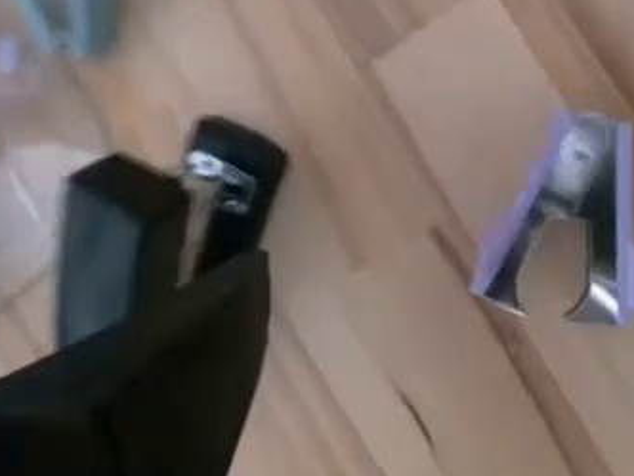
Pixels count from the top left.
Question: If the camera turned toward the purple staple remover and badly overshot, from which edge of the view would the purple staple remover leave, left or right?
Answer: left

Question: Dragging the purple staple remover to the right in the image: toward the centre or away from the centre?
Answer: away from the centre

